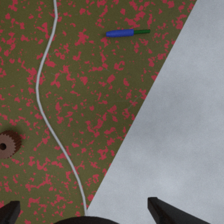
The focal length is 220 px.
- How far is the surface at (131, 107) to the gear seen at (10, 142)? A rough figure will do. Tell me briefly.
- Around 137 mm, point to point.
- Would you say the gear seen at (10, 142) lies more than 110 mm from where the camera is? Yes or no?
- Yes
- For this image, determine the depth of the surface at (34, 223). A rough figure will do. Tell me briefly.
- It's roughly 249 mm from the lens.
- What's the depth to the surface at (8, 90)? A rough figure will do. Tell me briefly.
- That's 229 mm.
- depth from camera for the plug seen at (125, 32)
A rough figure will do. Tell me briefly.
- About 230 mm.
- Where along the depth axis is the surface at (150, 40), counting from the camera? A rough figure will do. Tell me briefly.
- Somewhere near 241 mm.
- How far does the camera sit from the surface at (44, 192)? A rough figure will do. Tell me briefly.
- It's 246 mm away.
